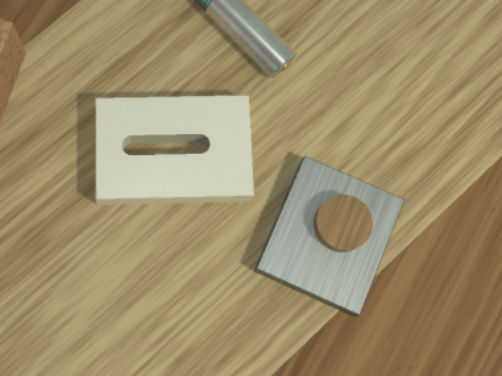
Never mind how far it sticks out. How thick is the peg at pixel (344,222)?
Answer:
1.1 inches
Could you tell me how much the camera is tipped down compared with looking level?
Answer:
77°
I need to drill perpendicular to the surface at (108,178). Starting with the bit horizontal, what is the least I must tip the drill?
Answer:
90°
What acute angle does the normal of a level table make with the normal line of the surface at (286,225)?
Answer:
0°
